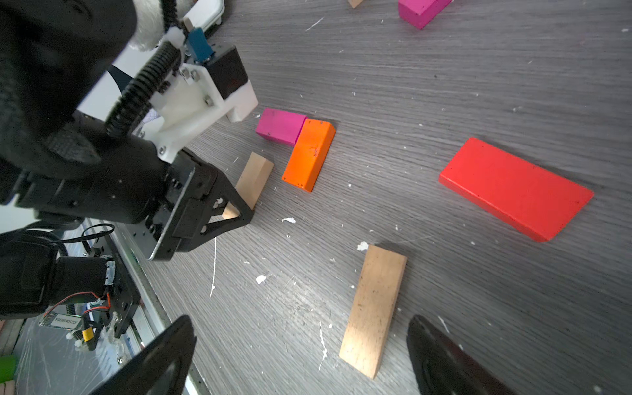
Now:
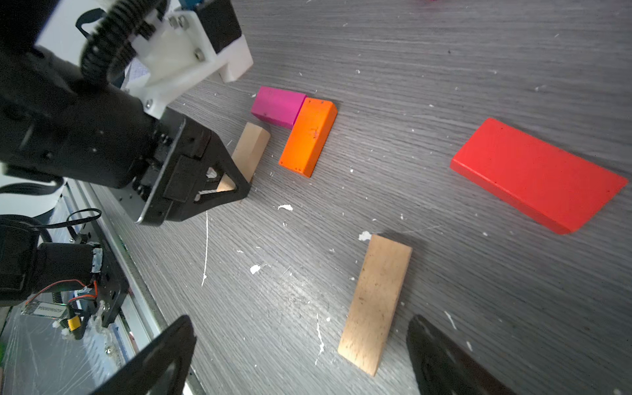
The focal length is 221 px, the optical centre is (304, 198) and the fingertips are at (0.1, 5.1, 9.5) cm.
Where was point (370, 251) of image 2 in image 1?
[368, 260]
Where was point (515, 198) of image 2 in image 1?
[498, 210]
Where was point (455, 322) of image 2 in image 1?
[447, 326]
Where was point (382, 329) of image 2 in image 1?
[380, 334]
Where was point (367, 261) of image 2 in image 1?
[365, 270]
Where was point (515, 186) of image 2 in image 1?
[497, 199]
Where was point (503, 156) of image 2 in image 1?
[485, 171]
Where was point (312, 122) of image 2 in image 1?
[312, 141]
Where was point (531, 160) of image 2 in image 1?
[510, 175]
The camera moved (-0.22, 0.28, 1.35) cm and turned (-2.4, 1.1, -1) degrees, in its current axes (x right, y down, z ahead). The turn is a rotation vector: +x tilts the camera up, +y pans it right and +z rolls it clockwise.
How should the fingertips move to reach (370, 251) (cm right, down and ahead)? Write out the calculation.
In image 1: (368, 260)
Lens distortion: small
With the camera's turn undone = (368, 260) rotated by (2.4, -1.1, 1) degrees = (362, 251)
Shift in x = 362 - 370 = -8 px, too small to triangulate
Depth ≈ 14.2 cm
Right of the camera ≈ 4.3 cm
Down from the camera ≈ 3.1 cm
From the fingertips = (right, down, depth) - fingertips = (4.3, 3.1, 14.2) - (0.1, 5.1, 9.5) = (4.2, -2.0, 4.7) cm
Between the fingers? no
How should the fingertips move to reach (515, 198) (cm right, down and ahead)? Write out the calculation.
In image 1: (498, 210)
Lens distortion: small
With the camera's turn undone = (498, 210) rotated by (2.4, -1.1, 1) degrees = (490, 204)
Shift in x = 490 - 515 = -25 px
Pixels from centre = 490 - 304 = 186 px
Depth = (focal length × move right - pixels from centre × move ahead) / shift = (221 × (-0.22) - 186 × 1.35) / (-25) = (-48.62 - 251.1) / (-25) = -299.72 / (-25) = 12.0 cm
Right of the camera = (x - centre x) × depth / focal length = (515 - 304) × 12.0 / 221 = 11.5 cm
Down from the camera = (y - centre y) × depth / focal length = (198 - 198) × 12.0 / 221 = 0.0 cm
From the fingertips = (right, down, depth) - fingertips = (11.5, 0.0, 12.0) - (0.1, 5.1, 9.5) = (11.4, -5.1, 2.5) cm
Between the fingers? no
